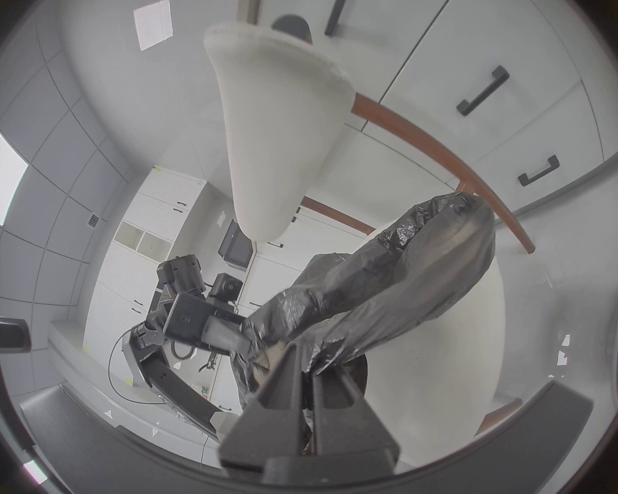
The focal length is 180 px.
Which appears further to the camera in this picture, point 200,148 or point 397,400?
point 200,148

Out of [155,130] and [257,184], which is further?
[155,130]

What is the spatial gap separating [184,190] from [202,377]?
5.855 feet

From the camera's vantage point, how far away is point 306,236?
82.4 cm

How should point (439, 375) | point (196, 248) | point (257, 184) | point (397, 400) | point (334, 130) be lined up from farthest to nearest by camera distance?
point (196, 248), point (257, 184), point (334, 130), point (397, 400), point (439, 375)

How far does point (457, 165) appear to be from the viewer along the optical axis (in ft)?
0.677

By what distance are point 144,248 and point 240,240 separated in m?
0.986

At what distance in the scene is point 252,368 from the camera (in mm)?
111

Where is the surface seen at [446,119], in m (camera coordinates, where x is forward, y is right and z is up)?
(0.205, 0.222, 0.203)

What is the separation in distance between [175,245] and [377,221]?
170.4cm

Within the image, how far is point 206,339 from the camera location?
140 mm

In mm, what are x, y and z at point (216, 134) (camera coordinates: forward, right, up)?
(1011, -630, 773)

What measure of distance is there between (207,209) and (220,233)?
32.0cm

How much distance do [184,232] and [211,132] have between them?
99.0cm

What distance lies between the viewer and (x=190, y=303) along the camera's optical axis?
0.494 feet

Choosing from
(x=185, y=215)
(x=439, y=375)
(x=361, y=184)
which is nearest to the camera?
(x=439, y=375)

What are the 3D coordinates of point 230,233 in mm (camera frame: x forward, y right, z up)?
(1554, -722, 124)

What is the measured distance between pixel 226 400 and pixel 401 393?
4.938ft

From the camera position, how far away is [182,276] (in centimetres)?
21.4

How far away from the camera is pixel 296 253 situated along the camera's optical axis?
109.5 cm

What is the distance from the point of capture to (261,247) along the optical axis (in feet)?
3.951

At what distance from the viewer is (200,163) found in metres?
1.333

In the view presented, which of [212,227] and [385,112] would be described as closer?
[385,112]
